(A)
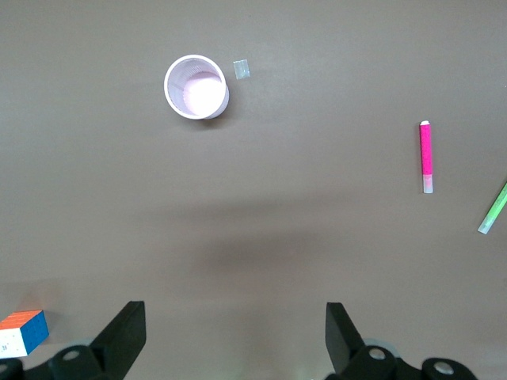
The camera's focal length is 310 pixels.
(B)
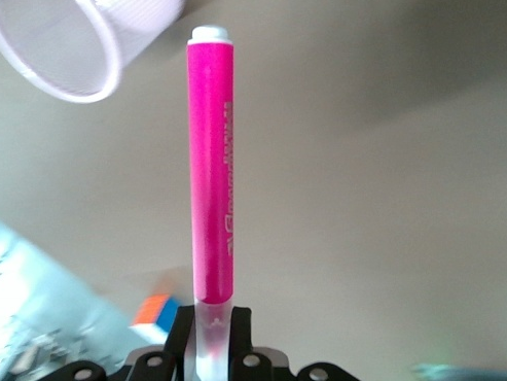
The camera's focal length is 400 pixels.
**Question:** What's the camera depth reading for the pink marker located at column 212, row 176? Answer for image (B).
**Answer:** Seen from the camera, the pink marker located at column 212, row 176 lies at a depth of 12.1 cm.

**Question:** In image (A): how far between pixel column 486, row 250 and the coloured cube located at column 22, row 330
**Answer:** A straight line from pixel column 486, row 250 to the coloured cube located at column 22, row 330 would be 89.6 cm long.

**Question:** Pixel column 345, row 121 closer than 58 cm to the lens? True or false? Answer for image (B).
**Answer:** True

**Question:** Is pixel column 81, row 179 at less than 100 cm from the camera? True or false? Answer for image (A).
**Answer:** True

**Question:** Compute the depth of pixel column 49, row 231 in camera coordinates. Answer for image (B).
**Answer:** Pixel column 49, row 231 sits 66.3 cm from the camera.

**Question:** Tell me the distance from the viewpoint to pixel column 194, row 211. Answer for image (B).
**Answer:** The depth of pixel column 194, row 211 is 13.0 cm.

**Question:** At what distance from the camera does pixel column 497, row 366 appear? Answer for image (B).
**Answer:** From the look of it, pixel column 497, row 366 is 52.0 cm from the camera.

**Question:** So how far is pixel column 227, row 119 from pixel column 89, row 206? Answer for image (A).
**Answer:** The estimated distance from pixel column 89, row 206 to pixel column 227, row 119 is 30.7 cm.

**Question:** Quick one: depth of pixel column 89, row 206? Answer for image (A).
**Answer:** Pixel column 89, row 206 lies at roughly 57.6 cm from the camera.

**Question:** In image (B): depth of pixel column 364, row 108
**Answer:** Pixel column 364, row 108 sits 30.5 cm from the camera.

